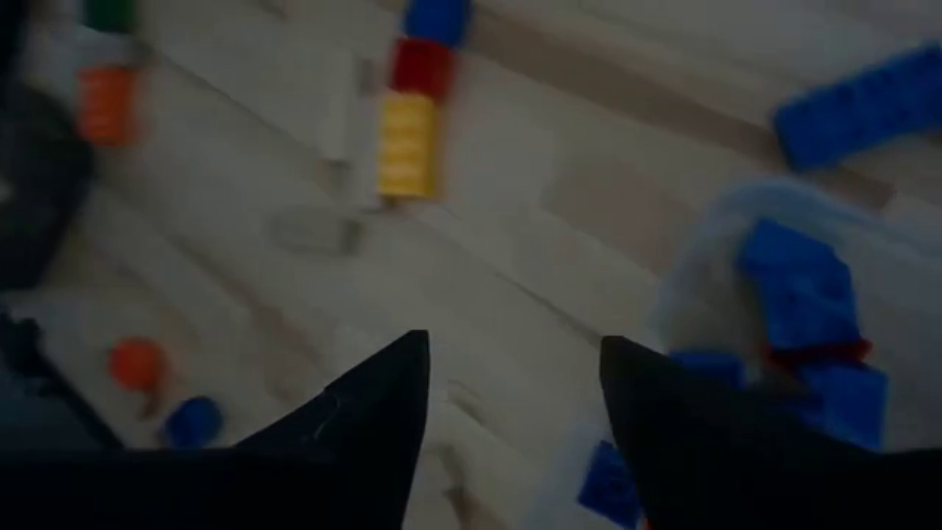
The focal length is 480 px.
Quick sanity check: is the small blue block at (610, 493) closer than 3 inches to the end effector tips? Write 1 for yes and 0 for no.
0
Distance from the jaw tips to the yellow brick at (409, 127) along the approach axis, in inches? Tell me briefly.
Roughly 8.7 inches.
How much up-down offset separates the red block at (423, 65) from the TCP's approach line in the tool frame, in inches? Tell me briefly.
Estimate: 2.7 inches up.
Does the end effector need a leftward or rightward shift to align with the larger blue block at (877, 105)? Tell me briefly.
Confirmed: right.
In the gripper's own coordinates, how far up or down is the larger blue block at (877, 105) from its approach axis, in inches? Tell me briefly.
Move the gripper 2.0 inches up.
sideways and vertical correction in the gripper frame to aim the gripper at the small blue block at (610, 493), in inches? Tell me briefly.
Move the gripper 2.4 inches right and 5.8 inches down.
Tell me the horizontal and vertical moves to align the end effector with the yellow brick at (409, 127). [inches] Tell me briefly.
Approximately 2.1 inches left and 1.3 inches up.
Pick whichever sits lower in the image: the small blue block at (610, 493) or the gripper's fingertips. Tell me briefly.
The small blue block at (610, 493) is lower in the image.
